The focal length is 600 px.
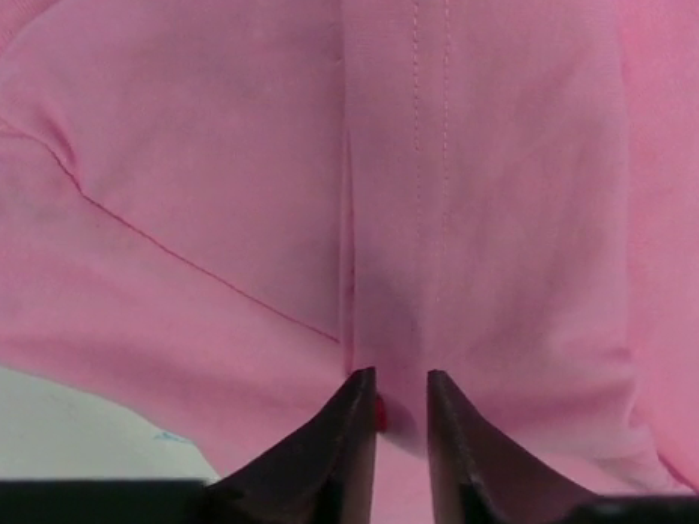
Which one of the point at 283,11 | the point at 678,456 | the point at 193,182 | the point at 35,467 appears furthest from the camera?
the point at 35,467

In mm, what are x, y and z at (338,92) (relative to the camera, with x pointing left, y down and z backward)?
(2, -39, -139)

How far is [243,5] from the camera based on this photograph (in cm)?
13.4

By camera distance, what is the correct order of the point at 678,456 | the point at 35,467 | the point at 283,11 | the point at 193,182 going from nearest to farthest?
the point at 283,11, the point at 193,182, the point at 678,456, the point at 35,467

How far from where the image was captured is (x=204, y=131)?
148mm

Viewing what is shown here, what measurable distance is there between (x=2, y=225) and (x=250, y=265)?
6.6cm

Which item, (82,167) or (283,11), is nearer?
(283,11)

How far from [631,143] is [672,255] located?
3.3cm

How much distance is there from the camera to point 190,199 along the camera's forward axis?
0.515 feet

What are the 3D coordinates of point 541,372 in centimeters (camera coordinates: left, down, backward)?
(-5.2, 3.0, -15.6)

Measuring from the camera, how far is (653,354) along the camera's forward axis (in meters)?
0.162

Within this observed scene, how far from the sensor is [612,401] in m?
0.156

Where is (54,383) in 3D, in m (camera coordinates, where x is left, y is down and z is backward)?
(0.093, 0.039, -0.194)

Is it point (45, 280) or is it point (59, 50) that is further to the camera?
point (45, 280)

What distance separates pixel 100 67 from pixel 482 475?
124mm

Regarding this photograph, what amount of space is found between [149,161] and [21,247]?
0.153 feet

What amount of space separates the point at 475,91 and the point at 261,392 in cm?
10.9

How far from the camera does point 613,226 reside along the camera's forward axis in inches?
5.49

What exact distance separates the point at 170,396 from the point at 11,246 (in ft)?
0.203

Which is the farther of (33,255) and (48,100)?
(33,255)

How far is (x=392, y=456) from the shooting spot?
184mm

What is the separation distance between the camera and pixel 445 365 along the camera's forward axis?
161 mm

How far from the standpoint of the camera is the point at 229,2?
0.439 feet
